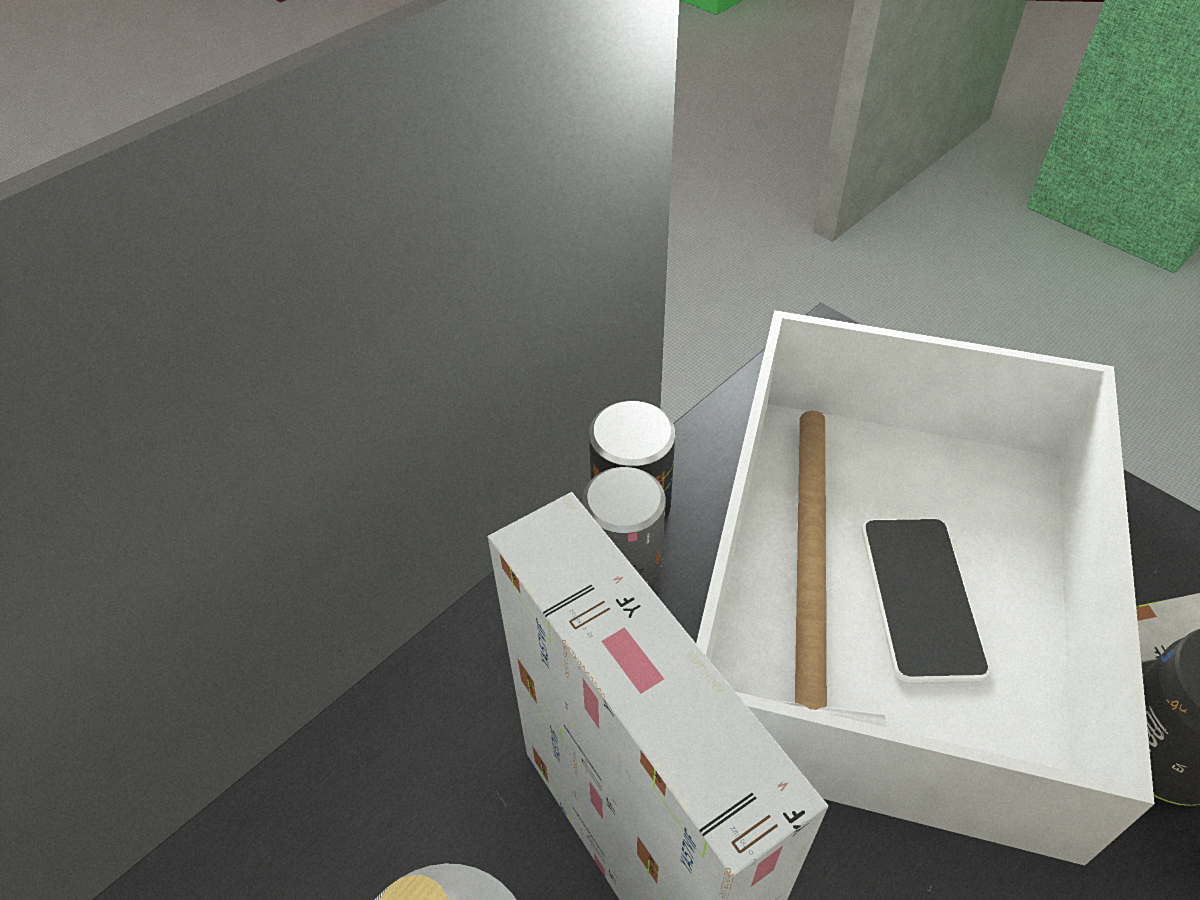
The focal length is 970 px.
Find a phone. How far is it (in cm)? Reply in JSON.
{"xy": [924, 601], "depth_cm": 83.2}
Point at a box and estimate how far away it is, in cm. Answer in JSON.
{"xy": [642, 725], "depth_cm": 46.2}
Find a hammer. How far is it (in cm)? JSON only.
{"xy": [814, 577], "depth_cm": 83.0}
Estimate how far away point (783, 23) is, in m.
3.073
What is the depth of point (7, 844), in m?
0.952
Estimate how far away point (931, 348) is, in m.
0.886
